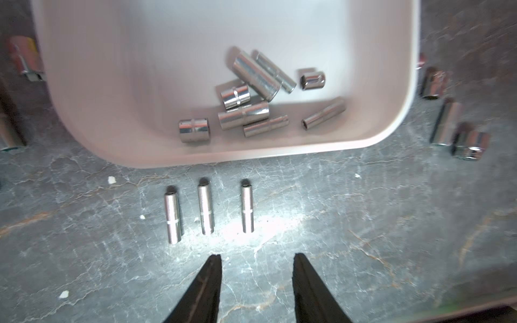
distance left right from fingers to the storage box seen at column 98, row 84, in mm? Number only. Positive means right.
-111
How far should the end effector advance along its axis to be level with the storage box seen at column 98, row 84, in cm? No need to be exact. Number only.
7
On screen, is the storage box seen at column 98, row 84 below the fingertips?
no
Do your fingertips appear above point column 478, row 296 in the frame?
yes
